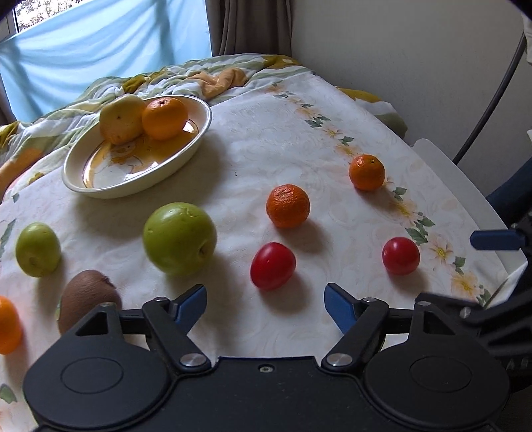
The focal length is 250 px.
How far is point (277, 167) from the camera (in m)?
0.248
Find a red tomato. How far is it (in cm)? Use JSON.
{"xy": [274, 261], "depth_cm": 16.2}
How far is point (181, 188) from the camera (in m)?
0.231
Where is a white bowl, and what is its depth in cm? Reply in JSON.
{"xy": [200, 113], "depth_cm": 27.2}
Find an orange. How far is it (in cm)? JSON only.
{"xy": [289, 203], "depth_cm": 18.7}
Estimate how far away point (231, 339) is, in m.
0.153
